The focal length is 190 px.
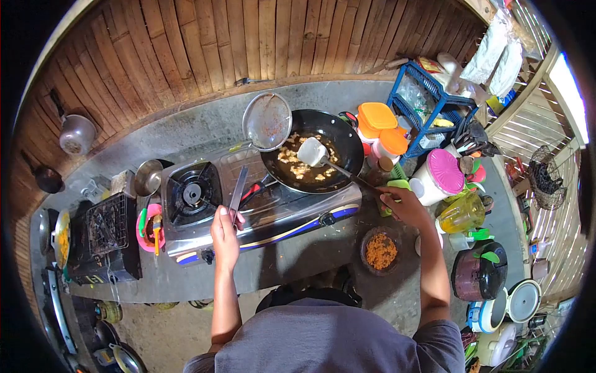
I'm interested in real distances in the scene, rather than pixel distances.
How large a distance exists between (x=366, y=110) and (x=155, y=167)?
1.087 m

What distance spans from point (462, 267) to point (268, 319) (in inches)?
33.38

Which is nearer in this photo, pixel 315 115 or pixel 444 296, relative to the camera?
pixel 444 296

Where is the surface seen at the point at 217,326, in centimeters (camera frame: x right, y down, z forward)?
(-17.4, 28.0, 29.4)

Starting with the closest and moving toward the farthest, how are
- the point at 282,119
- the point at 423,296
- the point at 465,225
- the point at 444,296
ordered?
the point at 444,296 < the point at 423,296 < the point at 282,119 < the point at 465,225

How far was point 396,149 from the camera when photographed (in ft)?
2.212

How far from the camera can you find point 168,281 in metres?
0.568

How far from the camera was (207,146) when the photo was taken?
0.755 meters

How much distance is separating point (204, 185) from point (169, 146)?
0.270m

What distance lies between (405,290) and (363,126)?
712 mm

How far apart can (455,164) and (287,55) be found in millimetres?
799

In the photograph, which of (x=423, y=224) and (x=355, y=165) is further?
(x=355, y=165)

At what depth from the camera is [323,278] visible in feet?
3.950

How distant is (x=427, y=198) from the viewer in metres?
0.770

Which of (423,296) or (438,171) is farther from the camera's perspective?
(438,171)

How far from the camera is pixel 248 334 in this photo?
0.200m

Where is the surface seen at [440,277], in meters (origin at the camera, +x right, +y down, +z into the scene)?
(0.290, 0.178, 0.289)

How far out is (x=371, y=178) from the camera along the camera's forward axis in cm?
75.8

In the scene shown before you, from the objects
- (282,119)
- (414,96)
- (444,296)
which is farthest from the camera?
(414,96)

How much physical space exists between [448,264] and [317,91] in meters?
0.987

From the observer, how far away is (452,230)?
2.170 ft

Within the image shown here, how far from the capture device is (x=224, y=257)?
324 mm

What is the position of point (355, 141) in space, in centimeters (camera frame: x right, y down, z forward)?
(17.8, -16.3, 59.3)
